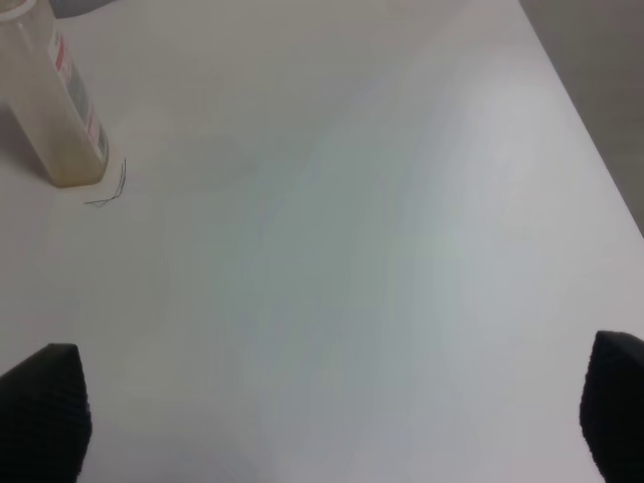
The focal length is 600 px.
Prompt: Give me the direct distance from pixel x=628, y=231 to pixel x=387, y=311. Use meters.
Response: approximately 0.183 meters

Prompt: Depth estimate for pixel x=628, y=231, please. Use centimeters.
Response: approximately 42.8 centimeters

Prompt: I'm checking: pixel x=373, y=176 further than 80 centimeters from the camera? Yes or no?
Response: no

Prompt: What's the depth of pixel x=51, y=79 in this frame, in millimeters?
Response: approximately 399 millimeters

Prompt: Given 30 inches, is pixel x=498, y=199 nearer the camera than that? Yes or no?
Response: yes

